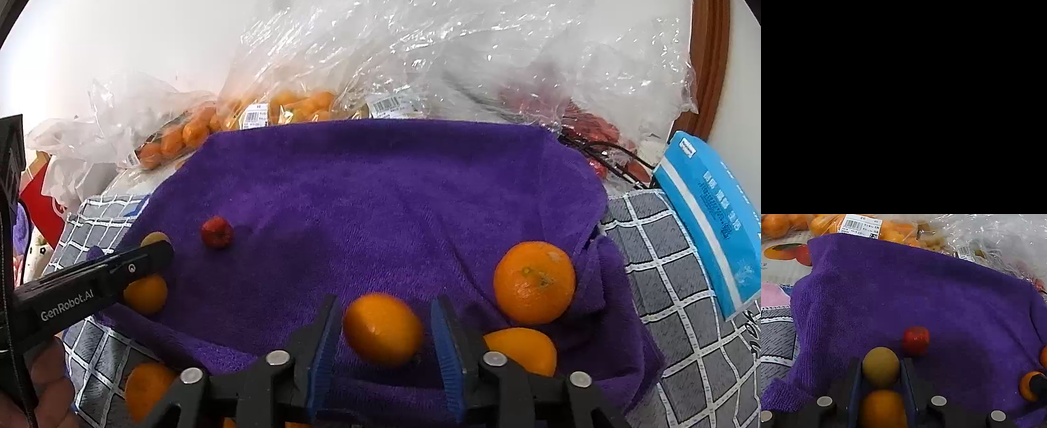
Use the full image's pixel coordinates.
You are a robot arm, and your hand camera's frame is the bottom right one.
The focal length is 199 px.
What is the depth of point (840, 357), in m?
0.128
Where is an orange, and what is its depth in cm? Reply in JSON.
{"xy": [882, 415], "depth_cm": 9.5}
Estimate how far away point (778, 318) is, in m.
0.152
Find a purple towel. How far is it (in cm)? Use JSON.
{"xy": [948, 299], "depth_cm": 22.6}
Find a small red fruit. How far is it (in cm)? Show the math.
Location: (915, 341)
Endpoints: (915, 326), (915, 356)
Span in the image = 356 - 326 = 30 px
Real span ≈ 2.4 cm
Depth = focal length × real span / span in the image = 199 × 2.4 / 30 = 15.9 cm
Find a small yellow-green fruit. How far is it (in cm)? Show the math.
Location: (880, 366)
Endpoints: (867, 352), (895, 381)
Span in the image = √((895 - 867)² + (381 - 352)²) = 40 px
Real span ≈ 2.4 cm
Depth = focal length × real span / span in the image = 199 × 2.4 / 40 = 11.9 cm
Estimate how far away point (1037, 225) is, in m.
0.210
